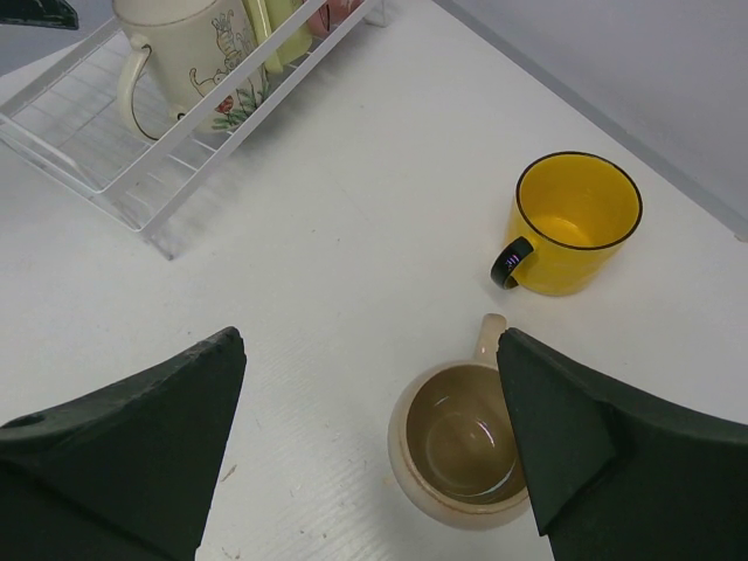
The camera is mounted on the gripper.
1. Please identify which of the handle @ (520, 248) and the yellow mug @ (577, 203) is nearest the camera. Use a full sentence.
Weighing the handle @ (520, 248) against the yellow mug @ (577, 203) for camera distance, the nearer is the handle.
